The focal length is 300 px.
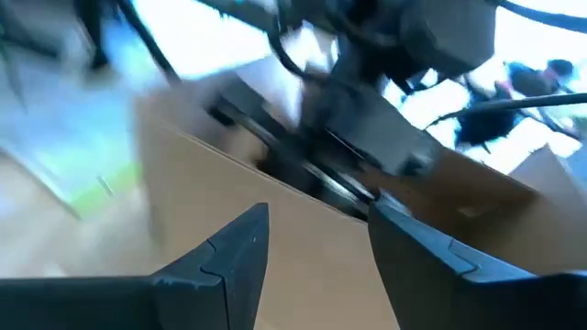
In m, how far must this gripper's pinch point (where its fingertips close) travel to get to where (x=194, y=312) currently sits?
0.07

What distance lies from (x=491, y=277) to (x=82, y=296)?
6.6 cm

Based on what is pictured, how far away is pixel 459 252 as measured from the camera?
2.63 inches

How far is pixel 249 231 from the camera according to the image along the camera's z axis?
7.8 cm

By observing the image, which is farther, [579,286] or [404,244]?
[404,244]

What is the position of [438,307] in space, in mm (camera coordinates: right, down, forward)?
(32, 31, 64)

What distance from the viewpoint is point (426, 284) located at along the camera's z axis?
0.07 metres

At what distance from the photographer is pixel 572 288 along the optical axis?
0.121 feet

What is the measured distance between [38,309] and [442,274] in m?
0.07

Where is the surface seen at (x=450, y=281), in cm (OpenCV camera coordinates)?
(3.2, 2.4, 6.0)

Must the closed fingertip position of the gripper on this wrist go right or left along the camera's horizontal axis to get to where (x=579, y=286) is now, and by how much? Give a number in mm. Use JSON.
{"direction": "right", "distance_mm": 25}

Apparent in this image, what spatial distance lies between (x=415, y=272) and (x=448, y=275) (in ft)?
0.04

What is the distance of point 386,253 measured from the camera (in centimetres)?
9.0

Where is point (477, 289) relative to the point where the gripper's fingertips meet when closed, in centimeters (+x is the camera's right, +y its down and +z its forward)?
(2.3, 0.4, -5.6)

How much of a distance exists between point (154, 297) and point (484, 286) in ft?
0.17

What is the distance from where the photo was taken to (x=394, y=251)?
0.276 ft

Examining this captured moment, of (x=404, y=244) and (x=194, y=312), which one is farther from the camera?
(x=404, y=244)

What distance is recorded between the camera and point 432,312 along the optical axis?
67 mm

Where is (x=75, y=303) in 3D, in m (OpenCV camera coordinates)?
(-0.025, 0.016, 0.034)

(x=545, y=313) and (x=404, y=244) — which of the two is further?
(x=404, y=244)

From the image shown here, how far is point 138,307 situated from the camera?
0.113 ft

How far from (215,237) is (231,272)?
0.053ft

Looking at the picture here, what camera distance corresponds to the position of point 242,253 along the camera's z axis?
0.222 feet
